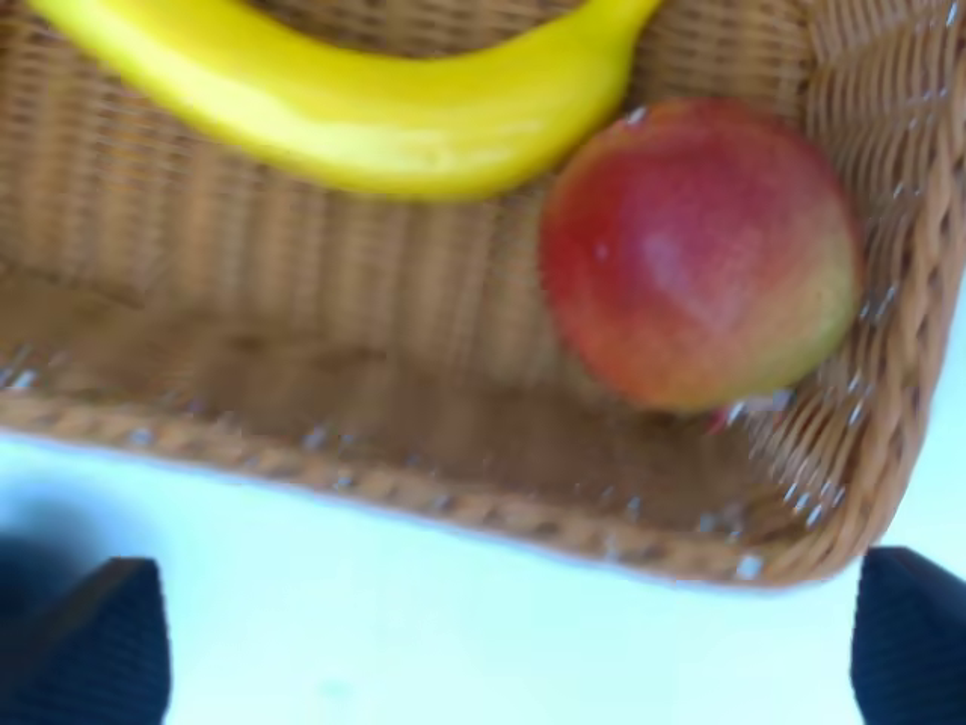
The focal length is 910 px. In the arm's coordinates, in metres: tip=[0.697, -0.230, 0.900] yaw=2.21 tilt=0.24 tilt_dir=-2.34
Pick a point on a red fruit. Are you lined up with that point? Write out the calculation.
Red fruit: pixel (702, 242)
Going straight down, the gripper lands at: (514, 387)
Gap right in the image ≈ 0.046 m
Gap up in the image ≈ 0.045 m
Image right, in the arm's axes = (cos(yaw), sin(yaw)) = (cos(2.21), sin(2.21)) = (-0.597, 0.803)
Image up, in the arm's axes = (-sin(yaw), cos(yaw)) = (-0.803, -0.597)
Move = gap right × image right + gap up × image up = 0.046 × (-0.597, 0.803) + 0.045 × (-0.803, -0.597) = (-0.064, 0.010) m
Target = tip + move = (0.697, -0.230) + (-0.064, 0.010) = (0.633, -0.220) m
Length of the move = √((-0.064)² + 0.010²) = 0.065 m
Lined up (within 0.02 m)? 0.065 ≥ 0.02, so no
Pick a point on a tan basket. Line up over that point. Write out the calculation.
Tan basket: pixel (209, 308)
Going straight down, the gripper lands at: (514, 387)
Gap right in the image ≈ -0.095 m
Gap up in the image ≈ 0.025 m
Image right, in the arm's axes = (cos(yaw), sin(yaw)) = (cos(2.21), sin(2.21)) = (-0.597, 0.803)
Image up, in the arm's axes = (-sin(yaw), cos(yaw)) = (-0.803, -0.597)
Move = gap right × image right + gap up × image up = -0.095 × (-0.597, 0.803) + 0.025 × (-0.803, -0.597) = (0.037, -0.091) m
Target = tip + move = (0.697, -0.230) + (0.037, -0.091) = (0.734, -0.321) m
Length of the move = √(0.037² + (-0.091)²) = 0.098 m
Lined up before the move (within 0.02 m)? 0.098 ≥ 0.02, so no
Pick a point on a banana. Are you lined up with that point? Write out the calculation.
Banana: pixel (458, 127)
Going straight down, the gripper lands at: (514, 387)
Gap right in the image ≈ -0.016 m
Gap up in the image ≈ 0.076 m
Image right, in the arm's axes = (cos(yaw), sin(yaw)) = (cos(2.21), sin(2.21)) = (-0.597, 0.803)
Image up, in the arm's axes = (-sin(yaw), cos(yaw)) = (-0.803, -0.597)
Move = gap right × image right + gap up × image up = -0.016 × (-0.597, 0.803) + 0.076 × (-0.803, -0.597) = (-0.051, -0.058) m
Target = tip + move = (0.697, -0.230) + (-0.051, -0.058) = (0.646, -0.288) m
Length of the move = √((-0.051)² + (-0.058)²) = 0.077 m
Lined up (within 0.02 m)? 0.077 ≥ 0.02, so no
